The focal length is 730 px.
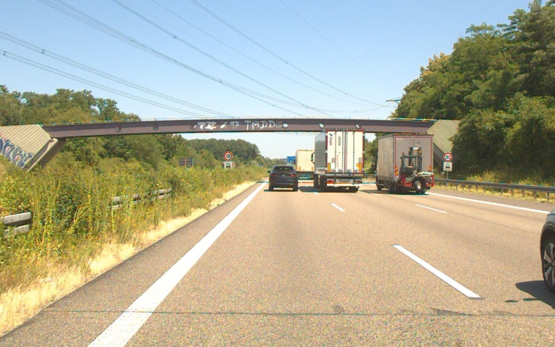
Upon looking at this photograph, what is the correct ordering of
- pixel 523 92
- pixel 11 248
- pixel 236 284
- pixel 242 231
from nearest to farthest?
1. pixel 236 284
2. pixel 11 248
3. pixel 242 231
4. pixel 523 92

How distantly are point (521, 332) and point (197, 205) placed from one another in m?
20.8

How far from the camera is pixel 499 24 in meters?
77.4

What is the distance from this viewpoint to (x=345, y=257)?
41.0ft

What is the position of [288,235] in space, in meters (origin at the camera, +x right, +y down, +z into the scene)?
(0.24, 1.33, 16.41)

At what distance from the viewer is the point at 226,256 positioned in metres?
12.6

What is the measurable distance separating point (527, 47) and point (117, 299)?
59.3 meters

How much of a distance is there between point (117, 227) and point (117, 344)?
7896 mm

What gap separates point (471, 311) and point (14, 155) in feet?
255

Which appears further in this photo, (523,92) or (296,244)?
(523,92)

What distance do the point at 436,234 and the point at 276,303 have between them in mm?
9673

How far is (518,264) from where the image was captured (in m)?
11.6

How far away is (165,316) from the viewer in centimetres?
760

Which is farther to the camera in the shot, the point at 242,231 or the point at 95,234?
the point at 242,231

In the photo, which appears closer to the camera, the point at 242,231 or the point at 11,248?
the point at 11,248

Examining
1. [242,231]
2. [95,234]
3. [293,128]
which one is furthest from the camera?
[293,128]

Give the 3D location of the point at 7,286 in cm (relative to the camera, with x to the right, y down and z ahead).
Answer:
(-307, 123, 840)

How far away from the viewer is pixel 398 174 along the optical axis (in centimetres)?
4553

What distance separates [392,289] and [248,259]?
3.58 meters

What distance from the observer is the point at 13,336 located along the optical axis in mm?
6643

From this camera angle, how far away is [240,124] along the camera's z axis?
79581 mm

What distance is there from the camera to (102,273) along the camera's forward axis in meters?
10.6

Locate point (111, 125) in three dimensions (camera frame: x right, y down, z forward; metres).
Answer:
(-17.99, -4.92, 79.64)
